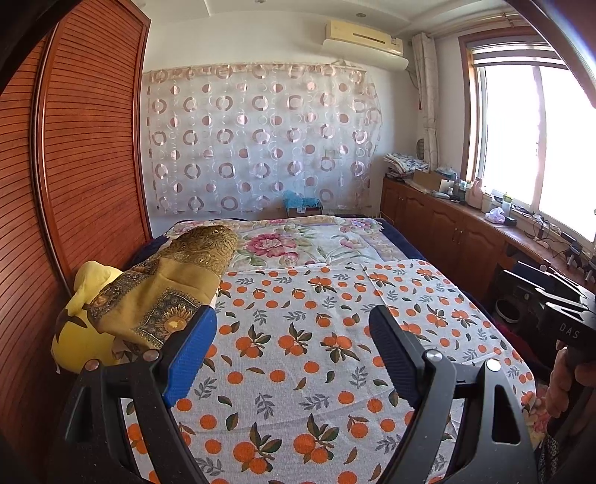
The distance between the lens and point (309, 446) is 0.6 feet.
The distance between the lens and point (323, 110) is 5.9 feet.
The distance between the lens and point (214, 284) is 1.2 feet.
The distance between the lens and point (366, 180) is 7.0 feet.
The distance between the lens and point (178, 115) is 5.3 feet.
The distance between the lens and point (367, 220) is 5.2 feet.
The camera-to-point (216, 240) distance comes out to 1.3 feet.
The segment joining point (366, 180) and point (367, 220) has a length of 2.6 feet.
